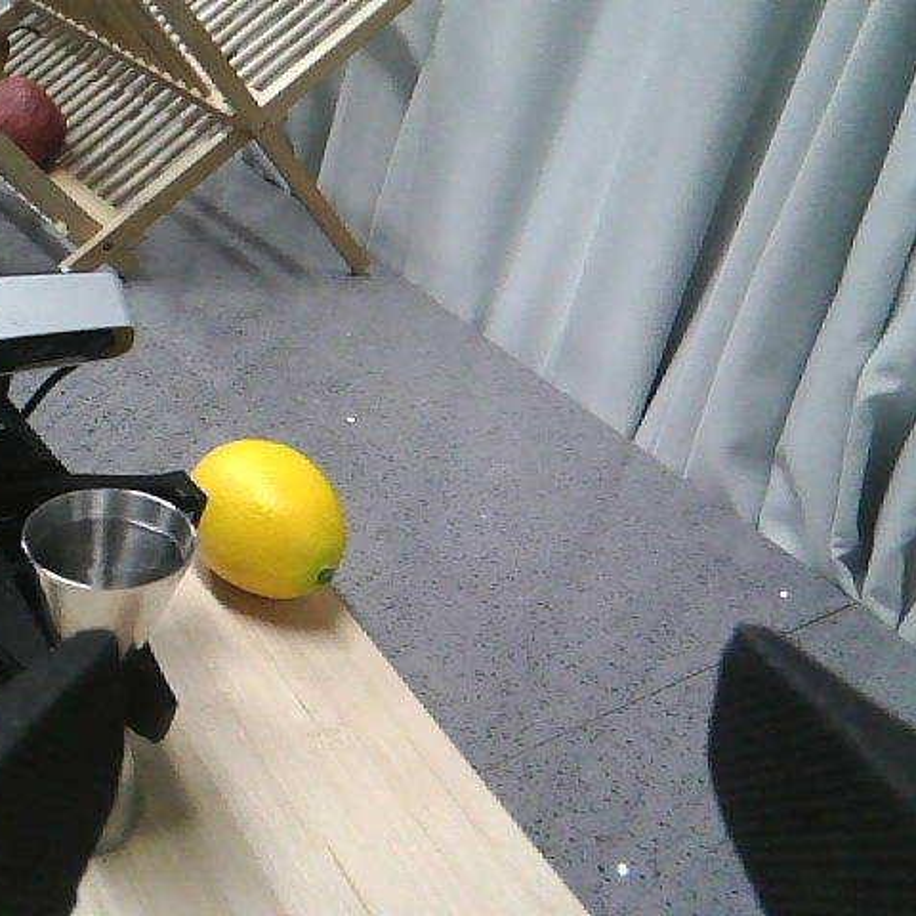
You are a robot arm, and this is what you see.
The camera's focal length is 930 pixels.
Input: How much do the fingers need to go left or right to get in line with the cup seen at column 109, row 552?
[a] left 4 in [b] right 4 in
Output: [a]
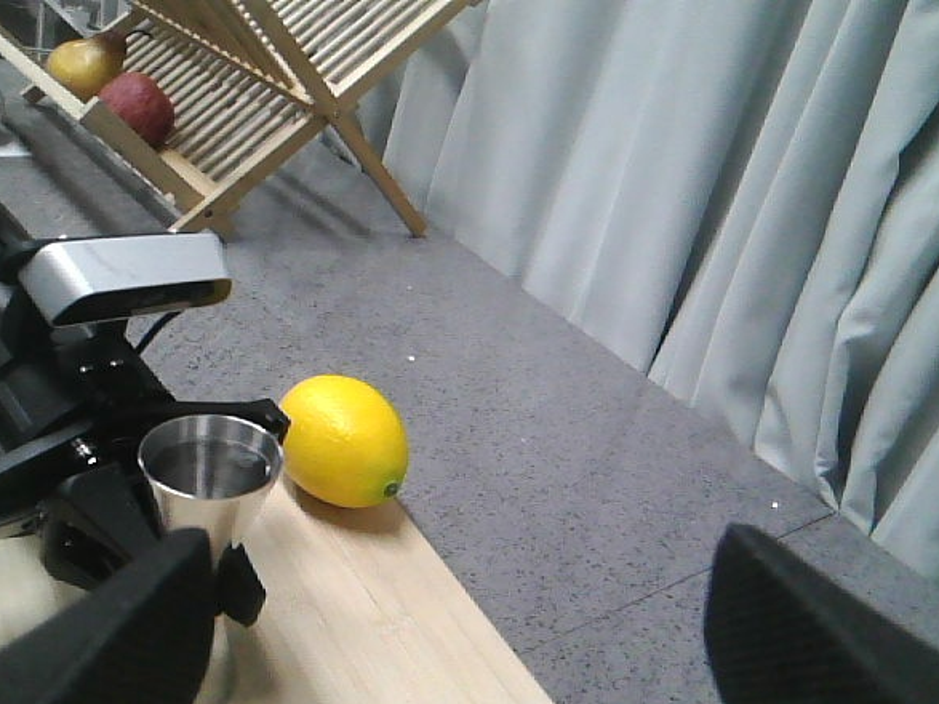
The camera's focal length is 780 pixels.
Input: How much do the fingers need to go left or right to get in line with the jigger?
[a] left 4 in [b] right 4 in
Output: [a]
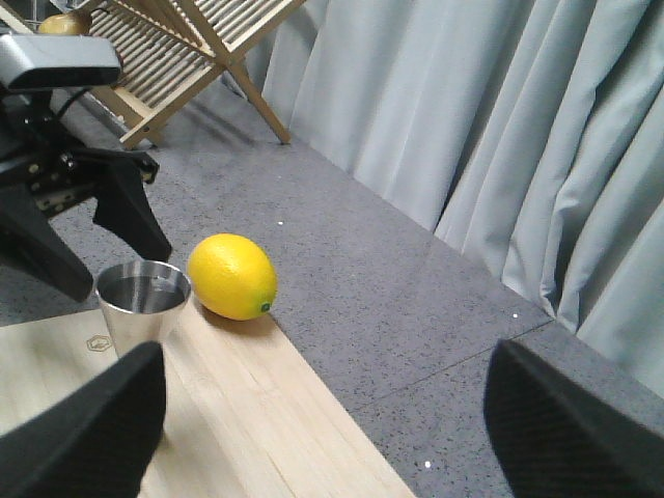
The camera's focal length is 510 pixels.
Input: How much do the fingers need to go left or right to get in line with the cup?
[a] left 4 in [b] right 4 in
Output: [a]
